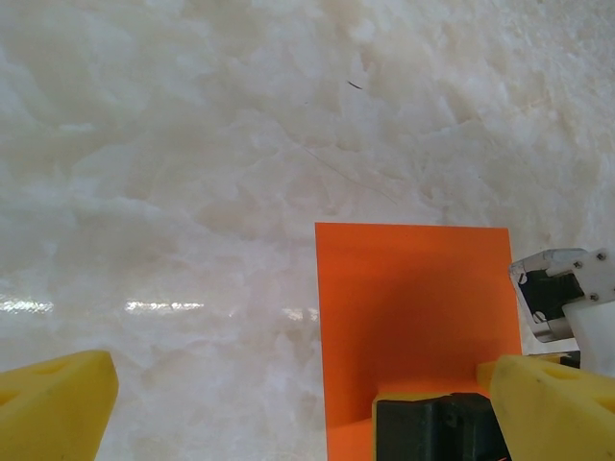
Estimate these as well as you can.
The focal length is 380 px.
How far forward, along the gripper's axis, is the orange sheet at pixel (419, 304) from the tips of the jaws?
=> 14.0 centimeters
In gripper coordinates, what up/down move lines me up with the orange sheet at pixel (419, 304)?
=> 8.4 centimeters down
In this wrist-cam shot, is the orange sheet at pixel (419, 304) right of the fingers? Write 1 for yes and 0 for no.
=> 1
